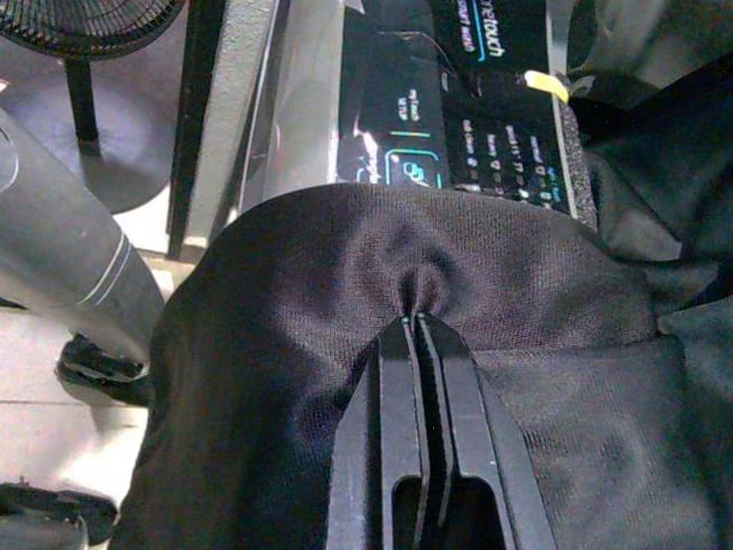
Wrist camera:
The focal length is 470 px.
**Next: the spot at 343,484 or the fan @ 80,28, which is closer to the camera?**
The spot at 343,484.

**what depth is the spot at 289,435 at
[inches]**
3.7in.

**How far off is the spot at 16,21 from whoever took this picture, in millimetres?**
563mm.

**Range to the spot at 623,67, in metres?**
0.297m.

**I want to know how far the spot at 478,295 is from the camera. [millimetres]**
122mm.

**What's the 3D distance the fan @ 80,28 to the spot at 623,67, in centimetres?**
64.4cm.

